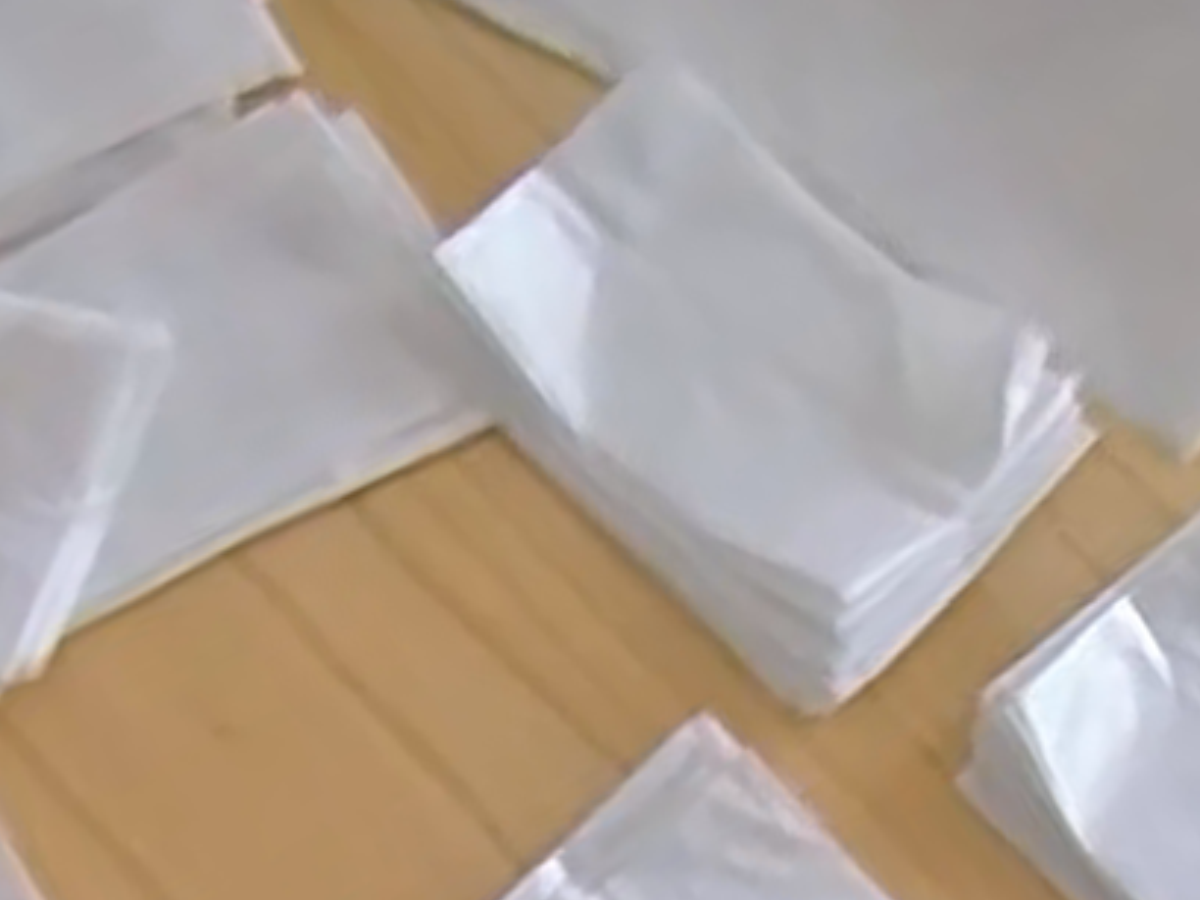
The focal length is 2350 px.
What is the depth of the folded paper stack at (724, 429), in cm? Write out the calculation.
Opposite edges: (536, 164), (973, 579)
True size: about 13.2 cm
Apparent size = sqrt((973 - 536)^2 + (579 - 164)^2) = 603 px
Depth = focal length * true size / apparent size = 2350 * 13.2 / 603 = 51.4 cm
